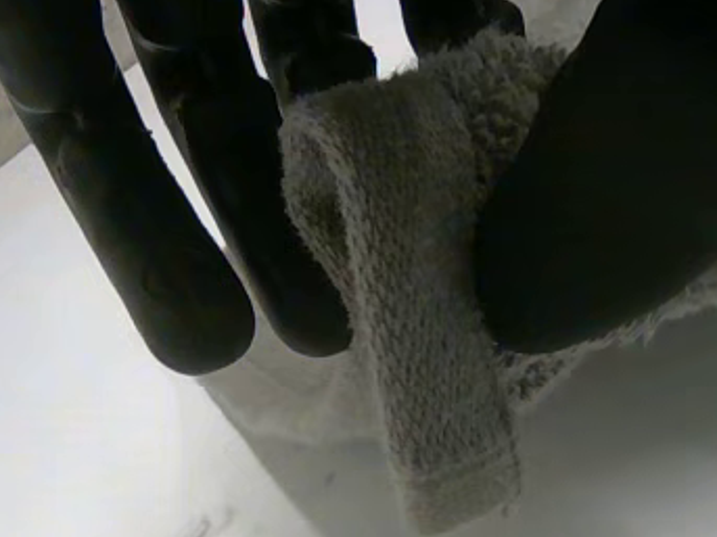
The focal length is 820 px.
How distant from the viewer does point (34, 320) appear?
479 mm

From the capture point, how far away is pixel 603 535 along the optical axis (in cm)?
20.7

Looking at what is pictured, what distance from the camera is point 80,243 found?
527mm

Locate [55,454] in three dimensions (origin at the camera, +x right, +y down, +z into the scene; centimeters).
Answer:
(-13.4, 8.3, 36.6)

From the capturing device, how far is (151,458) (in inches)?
12.97

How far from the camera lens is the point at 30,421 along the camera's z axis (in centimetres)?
39.8

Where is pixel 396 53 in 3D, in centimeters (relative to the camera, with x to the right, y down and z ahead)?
(2.3, -12.4, 49.4)

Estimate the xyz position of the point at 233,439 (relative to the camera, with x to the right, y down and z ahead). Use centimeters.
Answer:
(-4.8, 6.6, 31.3)

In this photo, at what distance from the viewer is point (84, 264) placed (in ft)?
1.636

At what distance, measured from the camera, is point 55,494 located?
345 mm

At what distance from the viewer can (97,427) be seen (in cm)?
36.5

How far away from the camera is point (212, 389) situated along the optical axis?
337mm
